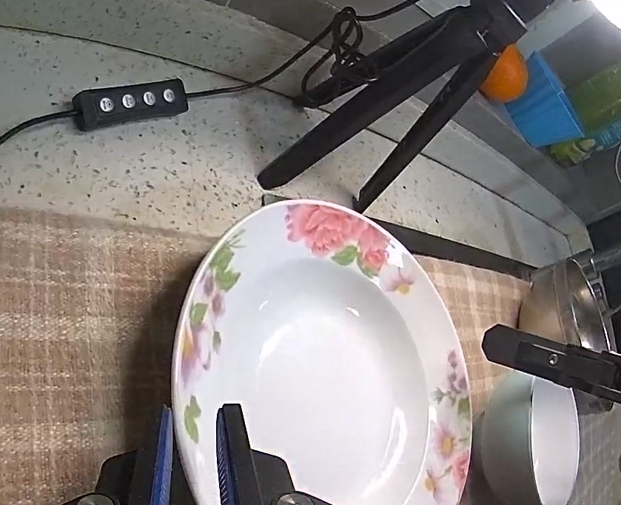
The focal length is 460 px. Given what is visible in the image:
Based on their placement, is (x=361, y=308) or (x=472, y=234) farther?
(x=472, y=234)

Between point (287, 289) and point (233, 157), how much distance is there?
11.2cm

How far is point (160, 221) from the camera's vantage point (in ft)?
0.740

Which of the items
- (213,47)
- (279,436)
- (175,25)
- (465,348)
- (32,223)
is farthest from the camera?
(465,348)

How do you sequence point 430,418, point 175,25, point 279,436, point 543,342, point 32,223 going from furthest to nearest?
point 175,25, point 430,418, point 543,342, point 279,436, point 32,223

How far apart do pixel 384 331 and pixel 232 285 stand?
96 millimetres

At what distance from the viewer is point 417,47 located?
22.5cm

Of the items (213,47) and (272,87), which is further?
(272,87)

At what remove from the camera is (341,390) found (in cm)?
21.0

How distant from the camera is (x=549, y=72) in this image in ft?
1.611

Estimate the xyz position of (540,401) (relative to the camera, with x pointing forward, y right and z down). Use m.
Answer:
(0.300, 0.180, 0.103)

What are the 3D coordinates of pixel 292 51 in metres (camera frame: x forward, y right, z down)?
(0.298, -0.006, -0.140)

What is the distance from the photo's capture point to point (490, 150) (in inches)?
19.09

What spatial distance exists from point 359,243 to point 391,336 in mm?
51

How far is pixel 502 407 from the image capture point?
0.261m

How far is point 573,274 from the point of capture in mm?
401

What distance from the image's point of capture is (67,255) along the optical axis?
0.512ft

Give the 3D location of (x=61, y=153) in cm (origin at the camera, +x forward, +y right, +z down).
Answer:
(20.2, -12.3, -5.3)

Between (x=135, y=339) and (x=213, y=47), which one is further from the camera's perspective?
(x=213, y=47)

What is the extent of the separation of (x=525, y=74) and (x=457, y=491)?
381 mm

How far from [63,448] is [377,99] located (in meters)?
0.226

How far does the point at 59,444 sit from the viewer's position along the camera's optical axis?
126 mm

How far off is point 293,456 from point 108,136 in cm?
18.8
